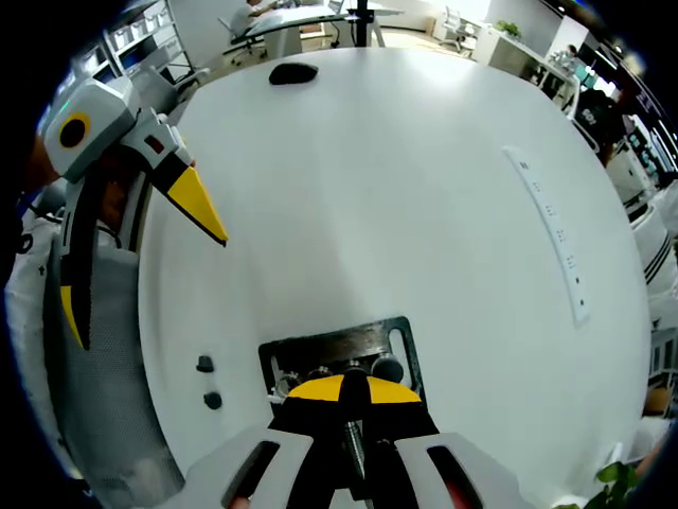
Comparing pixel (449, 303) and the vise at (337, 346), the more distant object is pixel (449, 303).
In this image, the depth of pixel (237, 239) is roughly 22 cm.
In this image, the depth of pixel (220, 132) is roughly 27 cm.
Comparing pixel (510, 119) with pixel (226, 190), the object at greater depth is pixel (510, 119).
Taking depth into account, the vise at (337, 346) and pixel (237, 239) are 16 cm apart.
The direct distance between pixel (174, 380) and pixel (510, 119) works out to 70 cm.
